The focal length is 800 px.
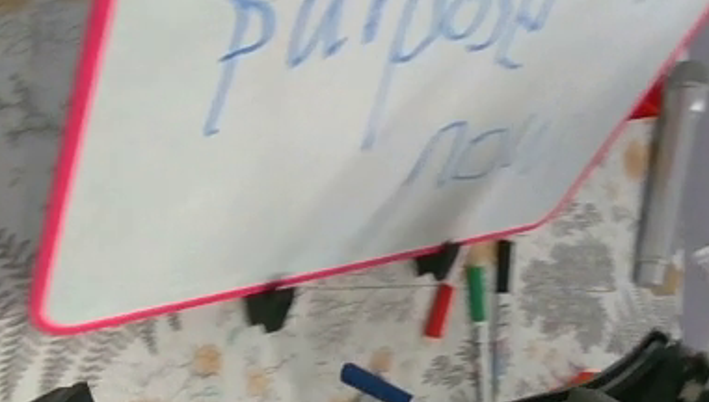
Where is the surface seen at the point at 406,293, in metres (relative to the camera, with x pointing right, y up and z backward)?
(0.036, -0.065, -0.558)

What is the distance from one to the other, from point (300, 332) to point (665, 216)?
1.480 feet

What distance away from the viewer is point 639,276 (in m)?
0.78

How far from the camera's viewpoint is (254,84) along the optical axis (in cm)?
32.8

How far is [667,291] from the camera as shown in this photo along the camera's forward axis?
2.680 feet

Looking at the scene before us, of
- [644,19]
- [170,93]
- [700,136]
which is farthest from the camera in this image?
[700,136]

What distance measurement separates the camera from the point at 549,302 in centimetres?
68.0

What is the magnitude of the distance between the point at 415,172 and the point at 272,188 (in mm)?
104

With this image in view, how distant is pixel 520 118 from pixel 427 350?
18.1cm

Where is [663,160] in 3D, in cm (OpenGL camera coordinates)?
(30.4, 3.8, -80.5)

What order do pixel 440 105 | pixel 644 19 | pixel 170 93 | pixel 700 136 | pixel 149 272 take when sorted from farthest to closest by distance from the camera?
pixel 700 136 → pixel 644 19 → pixel 440 105 → pixel 149 272 → pixel 170 93

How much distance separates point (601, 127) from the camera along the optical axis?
22.30 inches

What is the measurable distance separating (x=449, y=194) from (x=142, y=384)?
21.6 cm

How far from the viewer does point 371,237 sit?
0.48 m

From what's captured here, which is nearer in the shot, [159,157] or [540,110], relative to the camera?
[159,157]

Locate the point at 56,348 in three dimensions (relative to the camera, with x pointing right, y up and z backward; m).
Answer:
(-0.146, -0.072, -0.381)

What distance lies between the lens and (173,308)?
1.328ft

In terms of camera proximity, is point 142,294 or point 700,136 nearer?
point 142,294

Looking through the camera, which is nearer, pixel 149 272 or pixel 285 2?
pixel 285 2

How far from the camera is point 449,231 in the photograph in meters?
0.54

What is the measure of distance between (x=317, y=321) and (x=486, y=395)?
0.576ft

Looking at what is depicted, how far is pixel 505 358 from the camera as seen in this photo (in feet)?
2.07

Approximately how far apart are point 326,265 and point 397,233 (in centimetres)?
5.2
